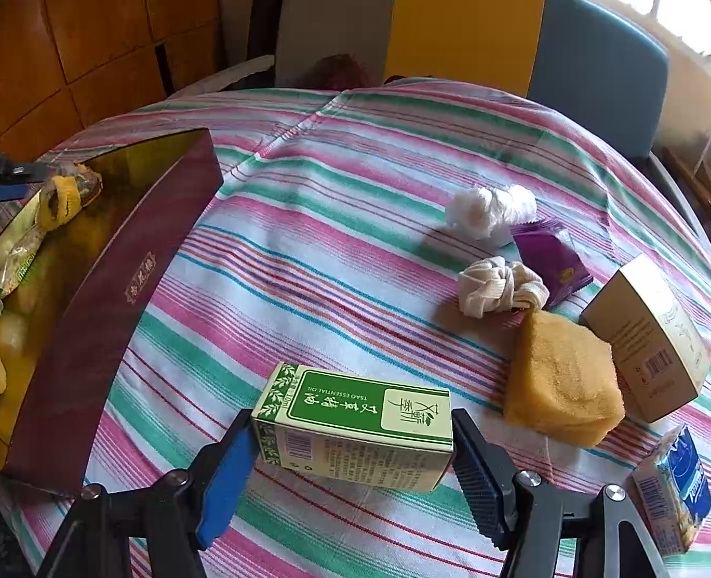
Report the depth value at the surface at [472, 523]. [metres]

About 0.107 m.

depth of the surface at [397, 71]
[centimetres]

About 72.2 cm.

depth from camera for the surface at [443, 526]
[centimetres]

About 10.7 cm.

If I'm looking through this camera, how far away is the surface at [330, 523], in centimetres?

About 10.6 cm.

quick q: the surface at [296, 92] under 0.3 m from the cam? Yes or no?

No.

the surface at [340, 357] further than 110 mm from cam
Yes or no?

Yes.

